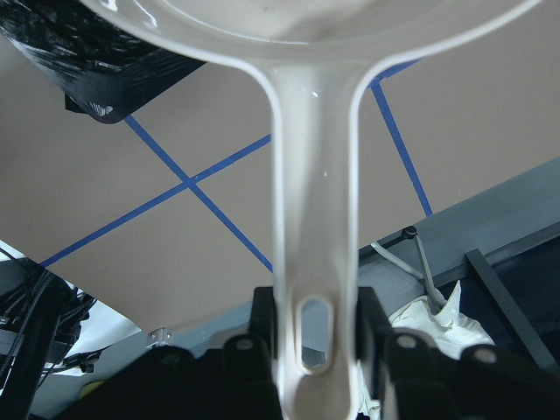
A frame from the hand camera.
I'm trying to figure out if the spot at pixel (65, 240) or the spot at pixel (201, 29) is closer to the camera. Which?
Answer: spot at pixel (201, 29)
quick check: the spot at pixel (99, 131) or the spot at pixel (339, 185) closer to cam?
Answer: spot at pixel (339, 185)
Tell me how far it is between the spot at pixel (65, 240) and the spot at pixel (184, 70). (Unit: centimeters) A rough figure will do. Digits only.
Answer: 32
Let me know the depth of the spot at pixel (171, 396). (Unit: centimeters) A rough figure will do. Digits only.
Answer: 10
Verify: the spot at pixel (184, 70) has smaller depth from the camera than the spot at pixel (3, 369). Yes or no?
Answer: yes
How far is it from the spot at pixel (339, 185) over to the spot at pixel (171, 396), in centimeters? A rough figure will do. Digits only.
Answer: 8
Please determine how far apart the spot at pixel (3, 369) and the spot at pixel (99, 131) are. (Unit: centimeters) A rough figure will do. Digits only.
Answer: 42
